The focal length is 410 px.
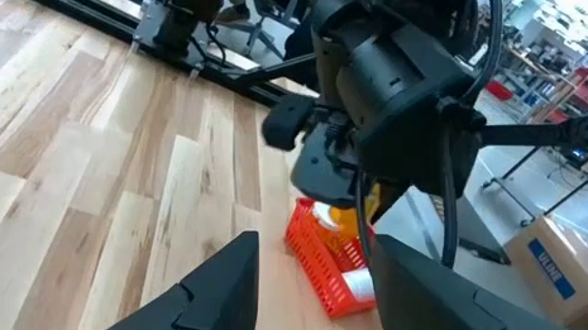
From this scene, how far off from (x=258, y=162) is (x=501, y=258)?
10.252ft

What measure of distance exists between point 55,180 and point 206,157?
20.9cm

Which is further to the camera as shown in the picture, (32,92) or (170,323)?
(32,92)

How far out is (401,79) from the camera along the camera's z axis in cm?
22.6

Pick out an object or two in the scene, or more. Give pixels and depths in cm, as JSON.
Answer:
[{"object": "cardboard box", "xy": [555, 285], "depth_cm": 287.0}]

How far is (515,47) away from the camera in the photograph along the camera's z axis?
480.4cm

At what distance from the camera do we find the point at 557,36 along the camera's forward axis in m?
4.586

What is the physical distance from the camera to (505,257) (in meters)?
3.232

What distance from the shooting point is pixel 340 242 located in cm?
55.2

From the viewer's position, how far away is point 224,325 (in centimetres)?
6.4

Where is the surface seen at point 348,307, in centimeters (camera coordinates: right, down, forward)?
(6.1, 16.2, 45.8)

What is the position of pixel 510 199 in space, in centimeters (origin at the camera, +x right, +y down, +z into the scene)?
(200.5, 32.1, 382.6)

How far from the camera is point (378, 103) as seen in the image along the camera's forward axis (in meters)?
0.228

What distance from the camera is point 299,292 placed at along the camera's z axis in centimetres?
47.5

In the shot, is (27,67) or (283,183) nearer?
(27,67)

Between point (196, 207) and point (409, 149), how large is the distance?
0.319 metres

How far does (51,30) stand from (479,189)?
3763mm

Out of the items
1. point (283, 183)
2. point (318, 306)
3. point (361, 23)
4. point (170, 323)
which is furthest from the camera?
point (283, 183)
